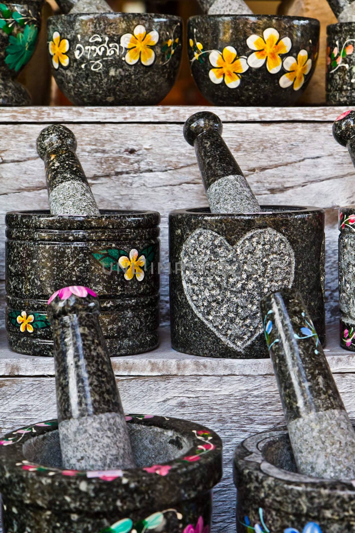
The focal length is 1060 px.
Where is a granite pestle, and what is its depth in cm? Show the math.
Position in the image: (86, 385)
Opposite edges: (69, 287), (100, 468)
Size in the image = √((100 - 69)² + (468 - 287)²) = 184 px
Real size ≈ 13.9 cm
Depth = focal length · real size / size in the image = 1060 · 13.9 / 184 = 80.1 cm
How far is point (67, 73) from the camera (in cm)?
106.8
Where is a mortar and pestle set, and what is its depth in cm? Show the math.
Position in the image: (237, 257)
Opposite edges: (215, 116), (243, 357)
Size in the image = √((243 - 215)² + (357 - 116)²) = 243 px
Real size ≈ 21.6 cm
Depth = focal length · real size / size in the image = 1060 · 21.6 / 243 = 94.2 cm
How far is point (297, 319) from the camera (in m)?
0.829
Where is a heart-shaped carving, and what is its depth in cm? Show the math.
Position in the image: (235, 279)
Opposite edges: (207, 324), (268, 228)
Size in the image = √((268 - 207)² + (324 - 228)²) = 114 px
Real size ≈ 10.1 cm
Depth = focal length · real size / size in the image = 1060 · 10.1 / 114 = 93.9 cm
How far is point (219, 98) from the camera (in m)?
1.094
